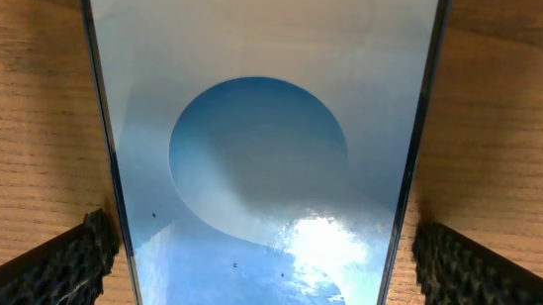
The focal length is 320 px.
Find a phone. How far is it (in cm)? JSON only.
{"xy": [265, 47], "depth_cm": 6.7}
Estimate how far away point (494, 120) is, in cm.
8.1
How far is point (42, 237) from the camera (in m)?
0.100
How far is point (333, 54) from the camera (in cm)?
6.7
